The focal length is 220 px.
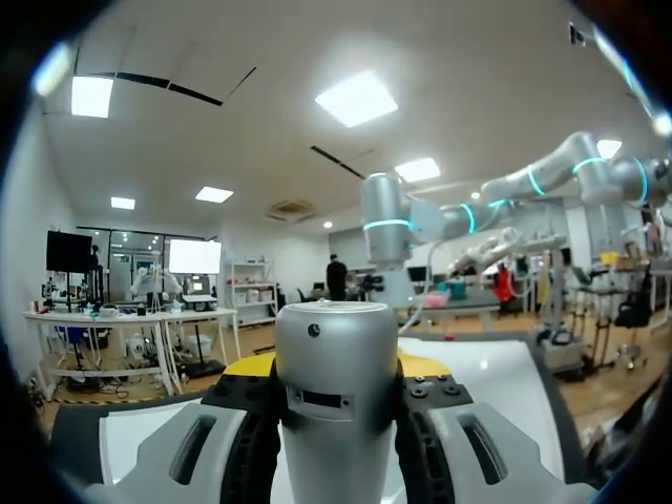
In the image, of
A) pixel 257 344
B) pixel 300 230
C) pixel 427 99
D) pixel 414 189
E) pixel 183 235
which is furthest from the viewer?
pixel 300 230

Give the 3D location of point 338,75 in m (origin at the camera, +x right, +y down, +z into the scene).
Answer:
(-0.022, -1.573, 1.412)

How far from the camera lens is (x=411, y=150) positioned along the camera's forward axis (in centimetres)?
266.4

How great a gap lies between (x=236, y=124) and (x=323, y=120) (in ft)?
3.109

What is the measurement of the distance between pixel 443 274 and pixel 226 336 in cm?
489.5

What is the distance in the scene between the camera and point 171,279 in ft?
7.699

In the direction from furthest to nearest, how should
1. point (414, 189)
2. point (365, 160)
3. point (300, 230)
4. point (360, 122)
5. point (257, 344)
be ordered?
1. point (300, 230)
2. point (414, 189)
3. point (257, 344)
4. point (365, 160)
5. point (360, 122)

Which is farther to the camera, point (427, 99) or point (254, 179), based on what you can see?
point (254, 179)

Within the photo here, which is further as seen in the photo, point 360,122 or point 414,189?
point 414,189

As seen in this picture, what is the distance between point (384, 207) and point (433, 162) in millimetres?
3068

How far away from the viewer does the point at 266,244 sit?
18.011 ft

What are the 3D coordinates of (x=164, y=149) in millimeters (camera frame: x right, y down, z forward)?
(-2208, -1378, 1859)

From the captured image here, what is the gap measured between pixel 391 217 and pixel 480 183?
3.984m

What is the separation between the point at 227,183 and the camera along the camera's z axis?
3.154 metres

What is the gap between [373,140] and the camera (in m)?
2.449

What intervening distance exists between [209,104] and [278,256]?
4.497m

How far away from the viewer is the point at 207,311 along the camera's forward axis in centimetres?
193.6

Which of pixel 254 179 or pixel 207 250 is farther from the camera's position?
pixel 254 179

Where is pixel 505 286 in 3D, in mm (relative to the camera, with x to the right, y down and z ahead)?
(3112, 499, 3363)

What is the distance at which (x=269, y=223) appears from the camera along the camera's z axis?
550.0cm

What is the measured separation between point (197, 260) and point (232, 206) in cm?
247.3

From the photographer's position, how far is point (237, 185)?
3.304 meters

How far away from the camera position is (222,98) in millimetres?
1427
